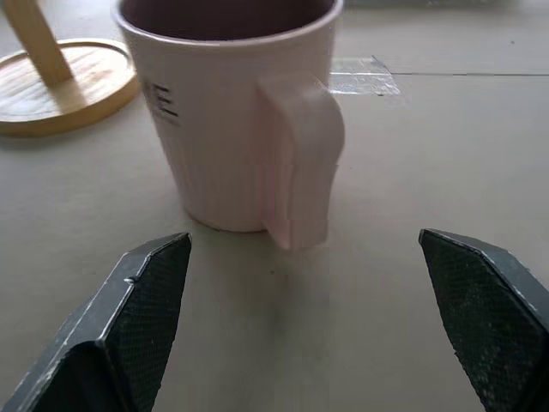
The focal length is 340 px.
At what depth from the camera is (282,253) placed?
147 mm

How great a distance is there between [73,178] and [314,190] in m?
0.142

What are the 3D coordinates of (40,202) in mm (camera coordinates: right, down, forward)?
(-120, -2, 176)

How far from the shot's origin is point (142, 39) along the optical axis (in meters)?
0.100

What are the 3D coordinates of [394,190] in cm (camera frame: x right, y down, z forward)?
(6.2, -0.8, 16.8)

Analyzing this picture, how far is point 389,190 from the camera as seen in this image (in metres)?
0.168

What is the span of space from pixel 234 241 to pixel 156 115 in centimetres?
6.3

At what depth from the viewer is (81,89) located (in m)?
0.231

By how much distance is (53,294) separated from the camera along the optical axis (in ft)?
0.464

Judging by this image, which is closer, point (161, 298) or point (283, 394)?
point (161, 298)

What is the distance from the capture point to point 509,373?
6.4 centimetres

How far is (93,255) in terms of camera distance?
15.3cm

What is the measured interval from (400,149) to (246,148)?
109 mm

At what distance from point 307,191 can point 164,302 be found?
62mm

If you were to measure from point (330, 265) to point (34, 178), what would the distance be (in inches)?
6.63

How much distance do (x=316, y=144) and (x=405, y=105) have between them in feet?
0.487

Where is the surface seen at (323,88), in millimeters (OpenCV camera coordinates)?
(17, -37, 107)

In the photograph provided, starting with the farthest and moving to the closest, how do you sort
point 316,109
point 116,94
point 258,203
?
1. point 116,94
2. point 258,203
3. point 316,109

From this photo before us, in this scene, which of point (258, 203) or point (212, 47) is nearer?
point (212, 47)

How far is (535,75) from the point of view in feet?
0.819

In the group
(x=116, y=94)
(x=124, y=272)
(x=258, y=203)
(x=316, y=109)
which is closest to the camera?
(x=124, y=272)

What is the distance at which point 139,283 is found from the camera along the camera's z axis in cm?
6.9

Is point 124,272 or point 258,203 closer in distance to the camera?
point 124,272
